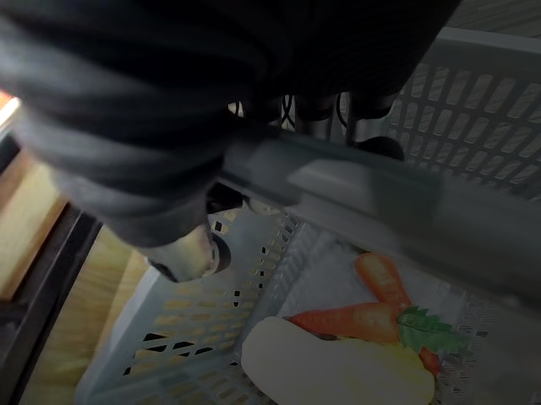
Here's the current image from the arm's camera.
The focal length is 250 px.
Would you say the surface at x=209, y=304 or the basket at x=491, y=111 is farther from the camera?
The surface at x=209, y=304
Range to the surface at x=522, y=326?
About 16.8 centimetres
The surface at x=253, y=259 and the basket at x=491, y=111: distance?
About 24.1 centimetres
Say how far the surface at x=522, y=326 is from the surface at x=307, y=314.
About 18.6 centimetres
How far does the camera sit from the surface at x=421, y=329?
About 24.1 centimetres
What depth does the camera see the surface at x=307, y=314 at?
About 30.0 centimetres
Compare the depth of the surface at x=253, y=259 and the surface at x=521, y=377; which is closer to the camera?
The surface at x=521, y=377
